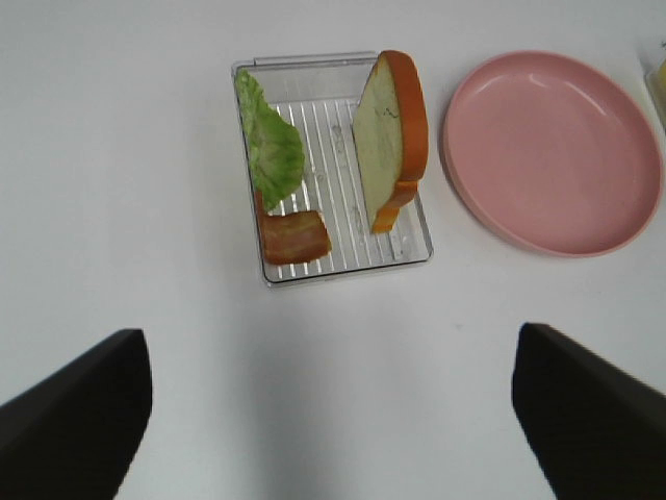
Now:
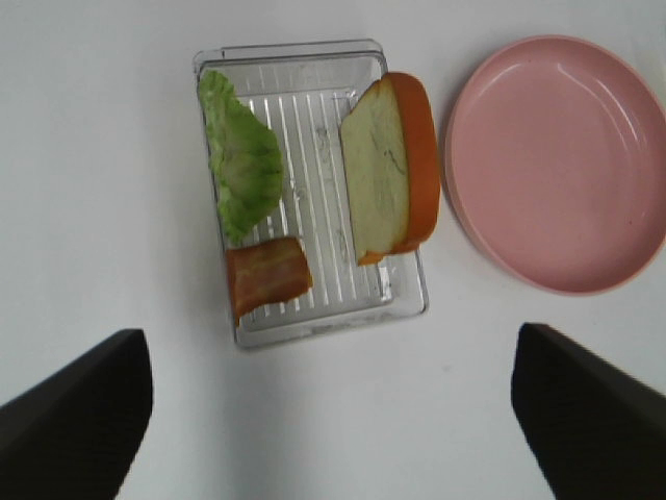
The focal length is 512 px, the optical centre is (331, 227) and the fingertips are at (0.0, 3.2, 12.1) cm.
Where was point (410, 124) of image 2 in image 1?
[400, 77]
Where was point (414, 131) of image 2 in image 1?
[403, 80]
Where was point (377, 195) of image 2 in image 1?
[380, 155]
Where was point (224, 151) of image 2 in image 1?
[256, 139]
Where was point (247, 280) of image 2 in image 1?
[274, 240]
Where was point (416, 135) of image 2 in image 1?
[405, 83]
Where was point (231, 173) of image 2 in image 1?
[262, 157]
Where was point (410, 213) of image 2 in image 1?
[405, 147]
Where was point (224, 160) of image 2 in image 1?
[256, 147]
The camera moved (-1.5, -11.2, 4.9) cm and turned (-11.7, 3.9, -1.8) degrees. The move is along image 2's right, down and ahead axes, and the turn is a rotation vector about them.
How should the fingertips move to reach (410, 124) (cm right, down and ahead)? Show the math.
Match in image 1: (400, 77)
Lens distortion: small
With the camera's turn undone = (400, 77) rotated by (11.7, -3.9, 1.8) degrees = (376, -42)
Shift in y = -42 - 124 = -166 px
Pixels from centre = -42 - 227 = -269 px
Depth = (focal length * move down - pixels from centre * move ahead) / shift = (512 * (-11.2) - (-269) * 4.9) / (-166) = (-5734.4 - (-1318.1)) / (-166) = -4416.3 / (-166) = 26.6 cm
Right of the camera = (x - centre x) * depth / focal length = (410 - 331) * 26.6 / 512 = 4.1 cm
Down from the camera = (y - centre y) * depth / focal length = (124 - 227) * 26.6 / 512 = -5.4 cm
From the fingertips = (right, down, depth) - fingertips = (4.1, -5.4, 26.6) - (0.0, 3.2, 12.1) = (4.1, -8.6, 14.5) cm
Would the fingertips close on that exact spot? no
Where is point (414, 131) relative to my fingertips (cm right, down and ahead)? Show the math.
Match in image 1: (403, 80)
Lens distortion: small
With the camera's turn undone = (403, 80) rotated by (11.7, -3.9, 1.8) degrees = (379, -38)
Shift in y = -38 - 131 = -169 px
Pixels from centre = -38 - 227 = -265 px
Depth = (focal length * move down - pixels from centre * move ahead) / shift = (512 * (-11.2) - (-265) * 4.9) / (-169) = (-5734.4 - (-1298.5)) / (-169) = -4435.9 / (-169) = 26.2 cm
Right of the camera = (x - centre x) * depth / focal length = (414 - 331) * 26.2 / 512 = 4.2 cm
Down from the camera = (y - centre y) * depth / focal length = (131 - 227) * 26.2 / 512 = -4.9 cm
From the fingertips = (right, down, depth) - fingertips = (4.2, -4.9, 26.2) - (0.0, 3.2, 12.1) = (4.2, -8.1, 14.1) cm
Would the fingertips close on that exact spot? no
